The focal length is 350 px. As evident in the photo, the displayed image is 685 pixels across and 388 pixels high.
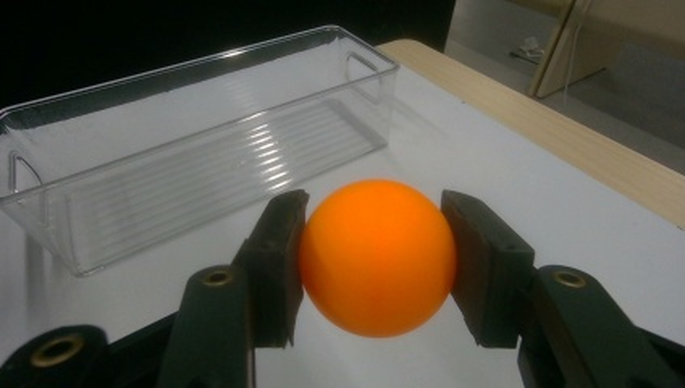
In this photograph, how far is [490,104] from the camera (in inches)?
15.47

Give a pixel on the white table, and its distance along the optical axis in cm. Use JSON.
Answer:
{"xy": [500, 162], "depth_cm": 29.7}

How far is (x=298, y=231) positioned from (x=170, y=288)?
0.171 metres

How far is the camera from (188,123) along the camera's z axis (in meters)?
0.298

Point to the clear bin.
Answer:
(201, 162)

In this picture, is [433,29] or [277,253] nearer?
[277,253]

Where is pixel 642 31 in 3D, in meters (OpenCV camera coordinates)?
(1.060, -0.572, 1.233)

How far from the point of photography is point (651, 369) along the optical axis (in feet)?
0.154

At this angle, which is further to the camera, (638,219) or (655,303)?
(638,219)

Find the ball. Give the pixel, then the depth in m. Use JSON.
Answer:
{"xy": [375, 256], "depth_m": 0.074}

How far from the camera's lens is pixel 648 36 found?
1225mm

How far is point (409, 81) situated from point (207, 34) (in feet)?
2.738

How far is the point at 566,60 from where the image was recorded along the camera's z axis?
1.506 meters

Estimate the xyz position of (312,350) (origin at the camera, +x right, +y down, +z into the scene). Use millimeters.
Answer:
(-16, 85, 192)

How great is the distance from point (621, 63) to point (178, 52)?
210.5 cm

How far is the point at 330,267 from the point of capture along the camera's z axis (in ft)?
0.255

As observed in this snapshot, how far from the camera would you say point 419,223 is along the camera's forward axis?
0.079 m

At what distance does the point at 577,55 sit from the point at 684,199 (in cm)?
158.1

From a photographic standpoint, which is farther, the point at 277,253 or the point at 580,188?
the point at 580,188

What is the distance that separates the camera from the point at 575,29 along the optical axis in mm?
1399
